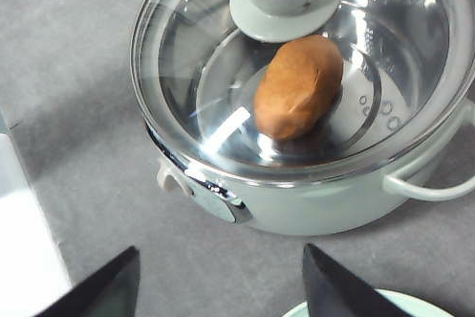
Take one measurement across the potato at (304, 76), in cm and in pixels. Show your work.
Physical size ≈ 9.0 cm
Opposite edges: (273, 139), (324, 37)
Size in the image = sqrt((324 - 273)^2 + (139 - 37)^2) = 114 px
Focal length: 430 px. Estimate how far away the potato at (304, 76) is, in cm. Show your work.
Distance = focal length * physical size / size in the image = 430 * 9.0 / 114 = 33.9 cm
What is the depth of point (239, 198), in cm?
29.5
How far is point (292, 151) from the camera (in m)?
0.368
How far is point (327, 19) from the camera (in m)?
0.263
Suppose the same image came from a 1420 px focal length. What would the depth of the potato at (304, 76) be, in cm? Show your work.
Distance = focal length * physical size / size in the image = 1420 * 9.0 / 114 = 112.1 cm
